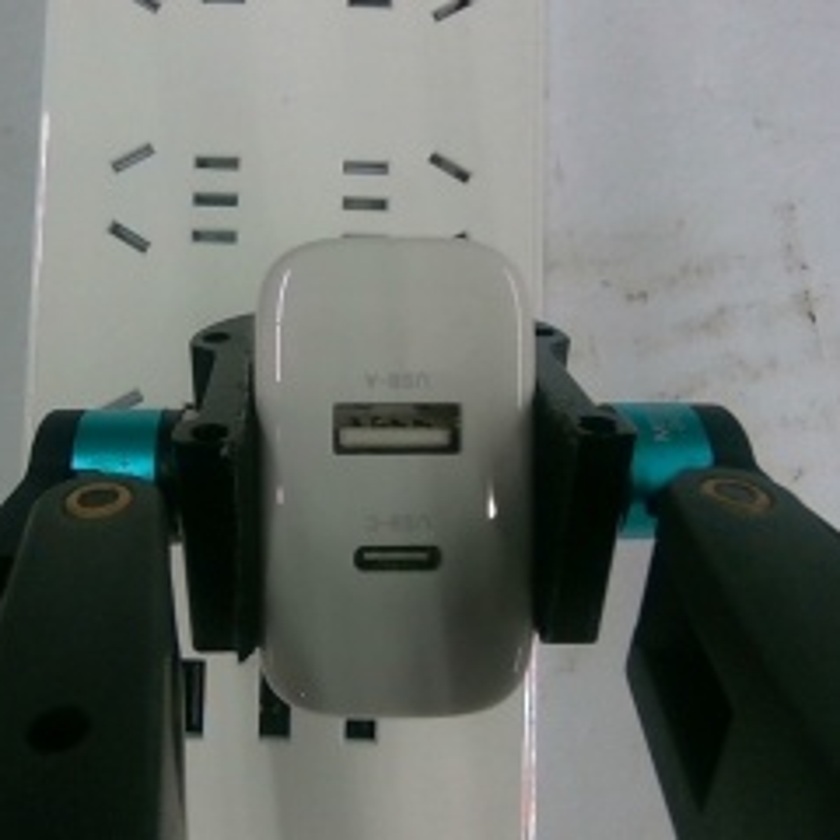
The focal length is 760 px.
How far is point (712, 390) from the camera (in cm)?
15.7
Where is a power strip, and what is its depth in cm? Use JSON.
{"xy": [267, 124], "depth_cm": 12.9}
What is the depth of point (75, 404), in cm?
12.6
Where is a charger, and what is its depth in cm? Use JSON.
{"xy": [390, 320], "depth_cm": 9.2}
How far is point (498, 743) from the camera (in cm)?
12.3
